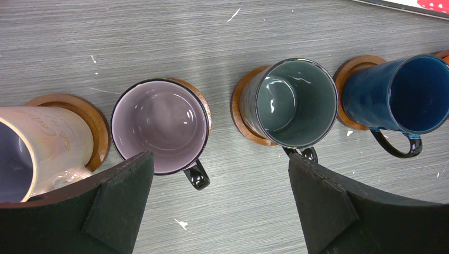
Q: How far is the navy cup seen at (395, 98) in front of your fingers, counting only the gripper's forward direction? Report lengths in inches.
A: Close to 6.2 in.
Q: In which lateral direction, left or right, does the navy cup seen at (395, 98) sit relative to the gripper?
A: I'm going with right.
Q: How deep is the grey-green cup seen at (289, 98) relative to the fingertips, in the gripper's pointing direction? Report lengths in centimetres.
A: The grey-green cup seen at (289, 98) is 14.9 cm ahead.
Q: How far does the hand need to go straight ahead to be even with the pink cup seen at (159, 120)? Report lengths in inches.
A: It's 4.4 in.
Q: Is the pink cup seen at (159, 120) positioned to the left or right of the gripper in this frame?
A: Looks like left.
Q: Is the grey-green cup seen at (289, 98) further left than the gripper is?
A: No.
